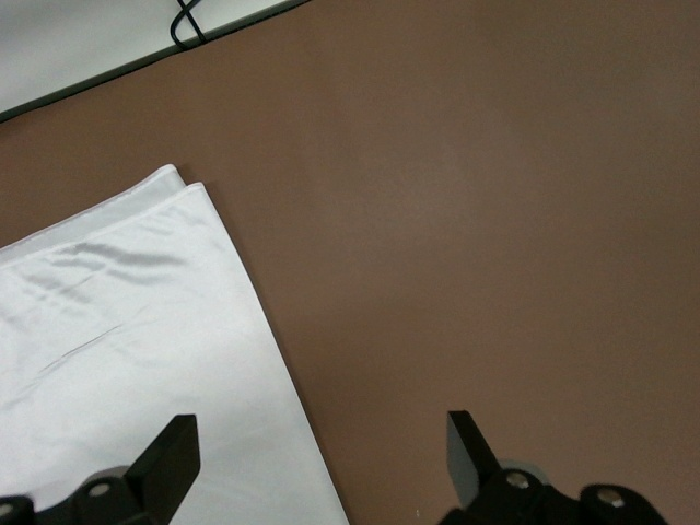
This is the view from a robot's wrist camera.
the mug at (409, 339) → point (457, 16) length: not in frame
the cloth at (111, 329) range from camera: 0.581 metres
